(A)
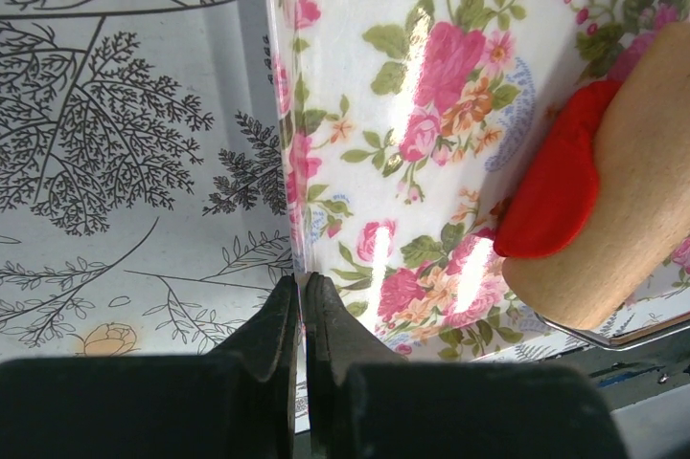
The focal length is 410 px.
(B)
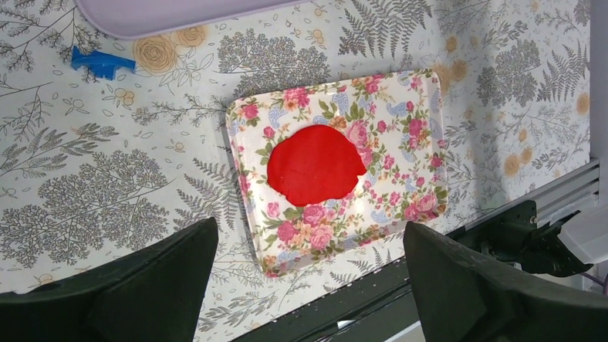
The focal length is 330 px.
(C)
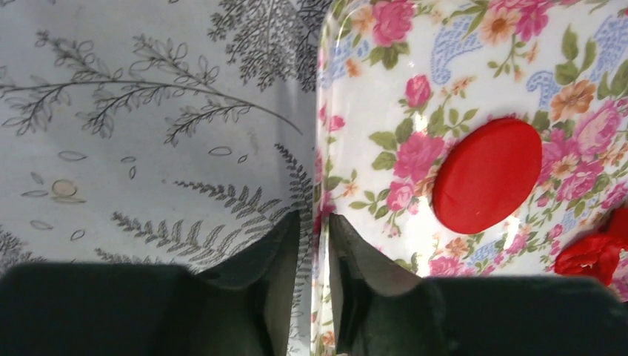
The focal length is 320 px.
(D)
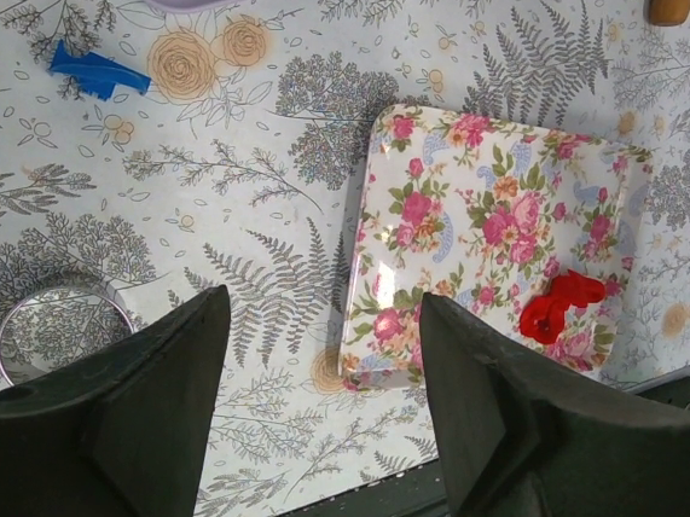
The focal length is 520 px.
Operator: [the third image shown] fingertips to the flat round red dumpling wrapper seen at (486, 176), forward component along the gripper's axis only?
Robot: About 2.3 cm, forward only.
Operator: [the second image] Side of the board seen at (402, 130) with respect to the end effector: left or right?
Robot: Right for the board seen at (402, 130).
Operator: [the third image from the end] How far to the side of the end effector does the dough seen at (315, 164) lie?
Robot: I'd say 0.3 cm to the right.
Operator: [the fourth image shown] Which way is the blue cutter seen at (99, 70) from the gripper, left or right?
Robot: Left, as far as I can tell.
